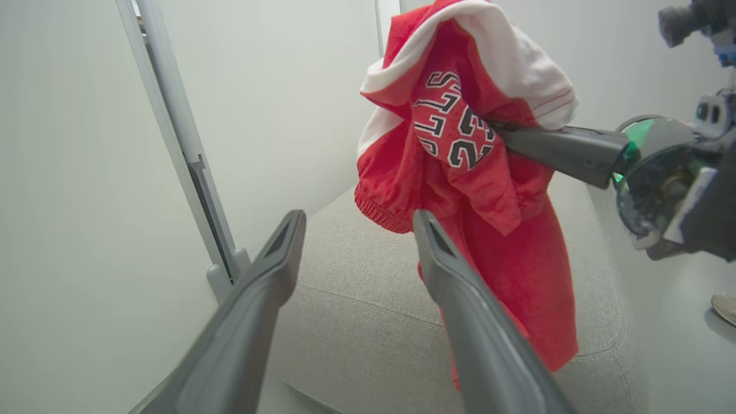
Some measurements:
- the depth at the jersey at (460,190)?
- about 163 mm
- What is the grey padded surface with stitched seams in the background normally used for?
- It is normally used for sitting or resting on.
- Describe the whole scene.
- A robotic gripper on the right holds up a crumpled red and white garment with lettering on it. Behind it is a grey fabric-covered seat or cushion, with pale panels around it. Two grey gripper fingers reach in from the bottom of the view.
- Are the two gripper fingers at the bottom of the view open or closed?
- Open
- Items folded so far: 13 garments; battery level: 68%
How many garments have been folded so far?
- 13 garments
